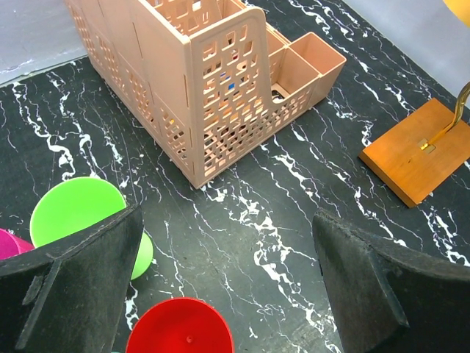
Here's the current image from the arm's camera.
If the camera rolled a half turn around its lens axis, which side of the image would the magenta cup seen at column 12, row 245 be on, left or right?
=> right
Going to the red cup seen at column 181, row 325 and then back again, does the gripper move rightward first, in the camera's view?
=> no
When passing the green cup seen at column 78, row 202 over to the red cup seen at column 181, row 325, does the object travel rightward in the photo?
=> yes
